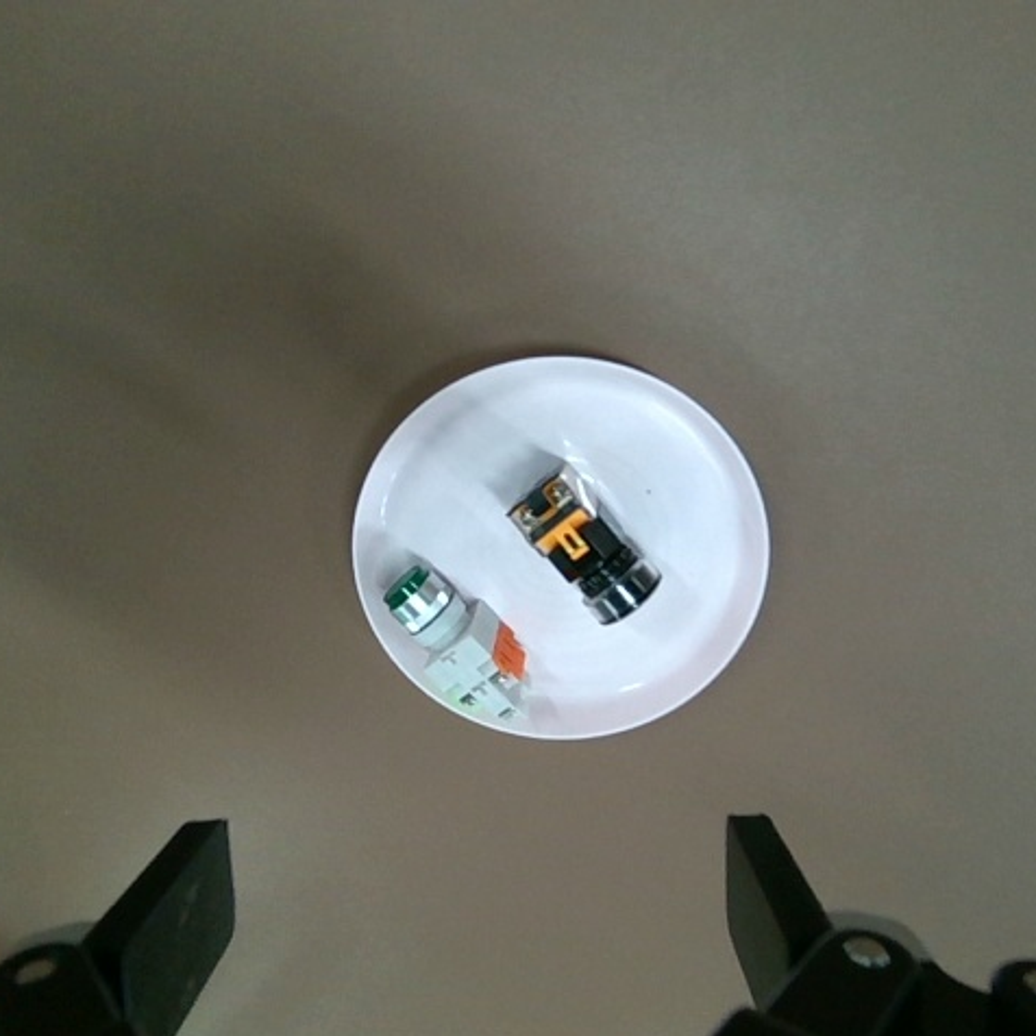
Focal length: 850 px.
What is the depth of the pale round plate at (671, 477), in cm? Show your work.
Physical size ≈ 18.6 cm
Edge pixels: (353, 548), (769, 548)
Apparent size = 769 − 353 = 416 px
Depth = focal length × physical size / apparent size = 850 × 18.6 / 416 = 38.0 cm
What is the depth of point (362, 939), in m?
0.48
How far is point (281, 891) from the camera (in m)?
0.47
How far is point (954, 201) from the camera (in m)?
0.33
